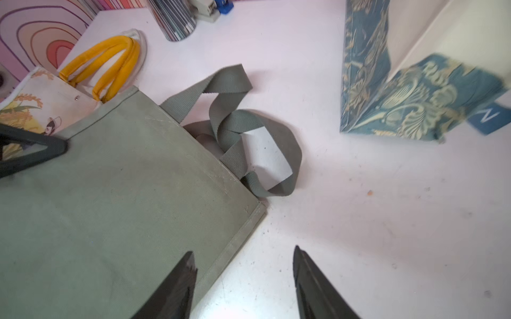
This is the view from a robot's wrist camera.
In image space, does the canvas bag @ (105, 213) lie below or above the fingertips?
above
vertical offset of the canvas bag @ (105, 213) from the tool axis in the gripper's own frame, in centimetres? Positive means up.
-5.4
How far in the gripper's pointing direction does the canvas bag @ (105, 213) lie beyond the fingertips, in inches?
3.6
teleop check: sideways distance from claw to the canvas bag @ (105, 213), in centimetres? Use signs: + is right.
-16.2
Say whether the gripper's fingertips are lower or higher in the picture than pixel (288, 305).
higher
